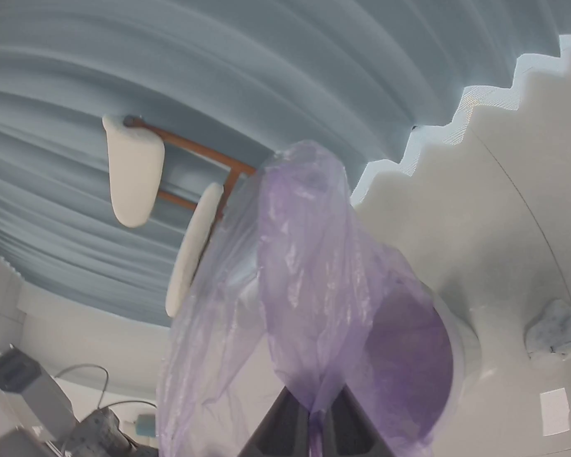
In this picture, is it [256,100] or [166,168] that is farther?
[166,168]

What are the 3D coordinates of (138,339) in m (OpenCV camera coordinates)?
(-2.201, 1.492, 2.579)

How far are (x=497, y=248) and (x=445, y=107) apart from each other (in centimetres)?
36.2

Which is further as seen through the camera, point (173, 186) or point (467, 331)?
point (173, 186)

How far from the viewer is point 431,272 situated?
387mm

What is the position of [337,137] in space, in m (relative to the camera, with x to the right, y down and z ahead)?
(0.149, -0.277, 0.619)

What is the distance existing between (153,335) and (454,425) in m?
3.550

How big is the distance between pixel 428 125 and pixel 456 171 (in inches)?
8.15

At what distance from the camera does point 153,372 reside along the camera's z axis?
102.55 inches

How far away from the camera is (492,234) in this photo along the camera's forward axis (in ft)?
0.976

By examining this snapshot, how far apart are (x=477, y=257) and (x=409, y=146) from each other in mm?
401

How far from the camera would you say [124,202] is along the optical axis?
67.7 centimetres

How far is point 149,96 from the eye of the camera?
19.58 inches

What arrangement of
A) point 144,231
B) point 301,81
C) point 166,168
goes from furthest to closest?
1. point 144,231
2. point 166,168
3. point 301,81

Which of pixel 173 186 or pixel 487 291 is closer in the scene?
pixel 487 291

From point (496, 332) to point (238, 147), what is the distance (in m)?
0.757

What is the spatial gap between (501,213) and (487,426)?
15.56 inches

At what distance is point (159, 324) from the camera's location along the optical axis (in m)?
2.594

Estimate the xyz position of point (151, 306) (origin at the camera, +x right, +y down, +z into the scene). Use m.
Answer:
(-1.405, 0.744, 1.965)

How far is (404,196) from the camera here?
532mm

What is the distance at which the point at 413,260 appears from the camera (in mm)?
440

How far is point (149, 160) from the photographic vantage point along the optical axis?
1.875 ft

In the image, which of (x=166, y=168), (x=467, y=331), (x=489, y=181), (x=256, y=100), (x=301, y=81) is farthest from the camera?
(x=166, y=168)
